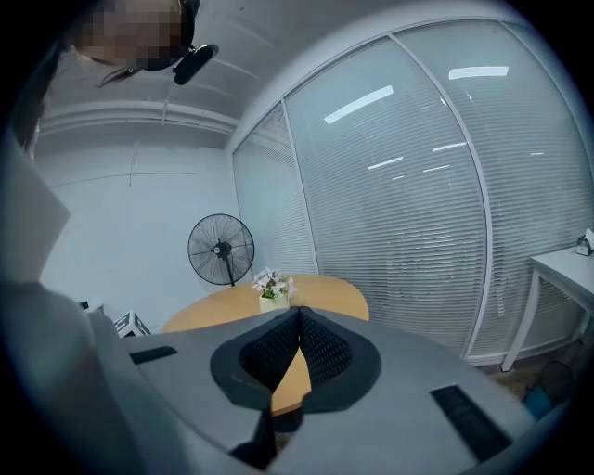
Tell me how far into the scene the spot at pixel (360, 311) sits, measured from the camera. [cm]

45.3 centimeters.

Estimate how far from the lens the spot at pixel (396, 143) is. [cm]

59.8 centimeters.

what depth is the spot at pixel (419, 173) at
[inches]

22.1 inches.

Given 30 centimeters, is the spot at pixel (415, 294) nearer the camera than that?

No.

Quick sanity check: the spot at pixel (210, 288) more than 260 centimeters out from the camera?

No.

